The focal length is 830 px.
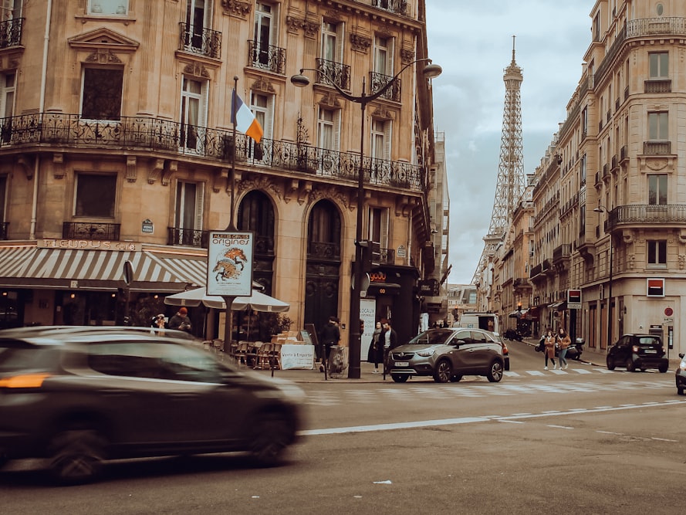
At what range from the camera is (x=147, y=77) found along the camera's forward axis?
29.5m

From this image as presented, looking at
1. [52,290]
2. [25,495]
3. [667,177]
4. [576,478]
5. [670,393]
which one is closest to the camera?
[25,495]

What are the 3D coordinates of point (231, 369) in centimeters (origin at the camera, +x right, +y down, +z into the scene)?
(-118, 118, 881)

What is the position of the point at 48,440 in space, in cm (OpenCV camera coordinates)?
(-259, 160, 729)

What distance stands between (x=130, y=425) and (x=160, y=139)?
22.8 metres

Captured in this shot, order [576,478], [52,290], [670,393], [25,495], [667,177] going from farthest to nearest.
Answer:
[667,177], [52,290], [670,393], [576,478], [25,495]

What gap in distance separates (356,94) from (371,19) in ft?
11.5

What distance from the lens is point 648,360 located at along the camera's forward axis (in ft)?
121

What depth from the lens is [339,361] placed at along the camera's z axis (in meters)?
24.5

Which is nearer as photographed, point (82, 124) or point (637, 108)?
point (82, 124)

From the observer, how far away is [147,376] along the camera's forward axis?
26.4ft

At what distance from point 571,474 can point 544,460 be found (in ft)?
3.02

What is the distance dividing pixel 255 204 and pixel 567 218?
48315 mm

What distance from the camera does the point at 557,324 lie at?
79288 mm

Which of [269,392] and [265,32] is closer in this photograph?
[269,392]

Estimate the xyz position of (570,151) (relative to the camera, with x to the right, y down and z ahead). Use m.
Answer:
(20.35, -9.45, 74.66)

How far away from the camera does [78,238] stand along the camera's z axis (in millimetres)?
28694

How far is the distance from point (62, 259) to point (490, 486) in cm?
2230

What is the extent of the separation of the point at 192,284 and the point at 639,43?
36.7 meters

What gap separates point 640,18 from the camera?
172ft

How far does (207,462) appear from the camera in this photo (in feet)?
29.7

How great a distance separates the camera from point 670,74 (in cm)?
5103
